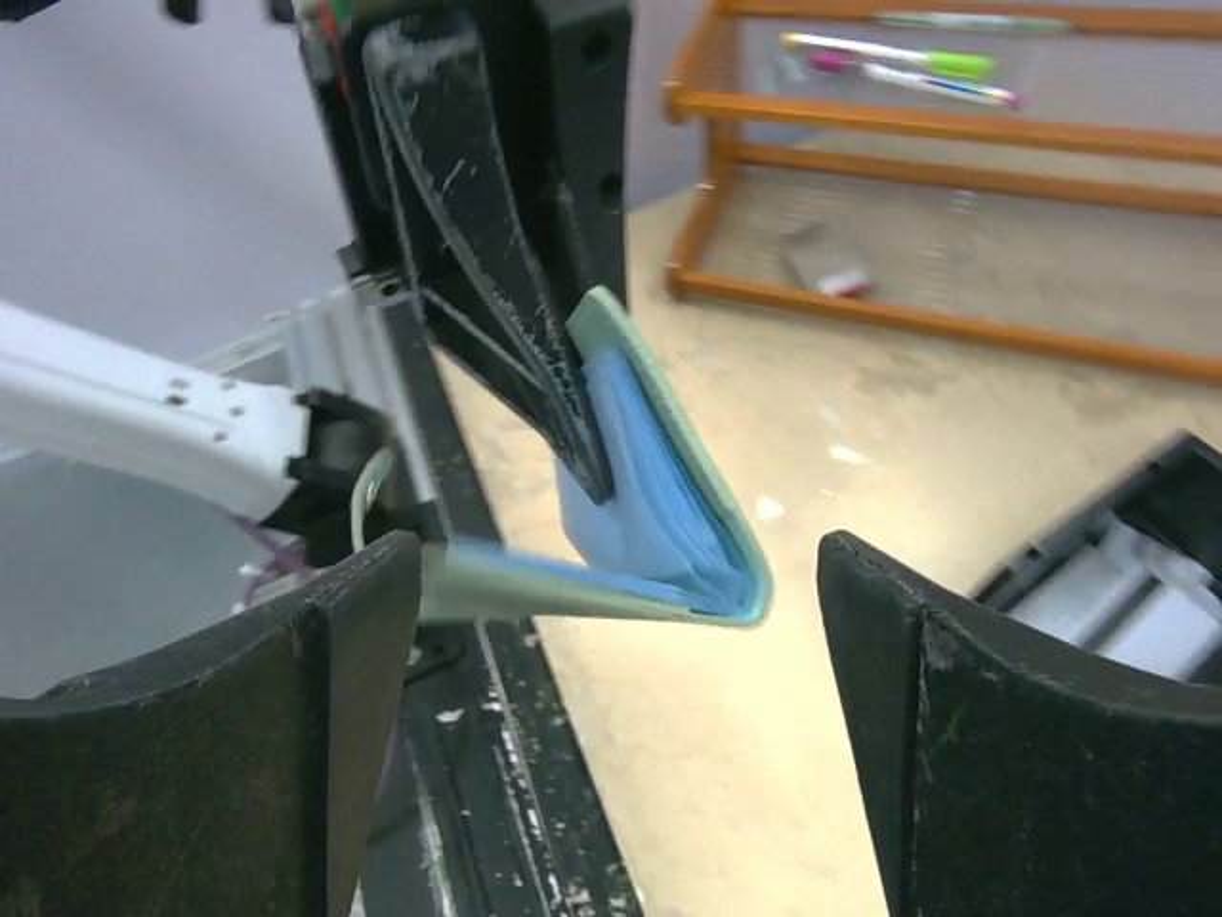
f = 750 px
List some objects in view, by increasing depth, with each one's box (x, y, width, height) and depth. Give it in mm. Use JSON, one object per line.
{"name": "black tray", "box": [974, 432, 248, 252], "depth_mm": 442}
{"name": "green marker", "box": [781, 32, 214, 50], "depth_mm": 485}
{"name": "pink marker", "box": [810, 52, 215, 59], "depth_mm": 513}
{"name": "wooden rack", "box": [664, 0, 558, 384], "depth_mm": 535}
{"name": "gray eraser", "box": [781, 222, 92, 74], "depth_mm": 613}

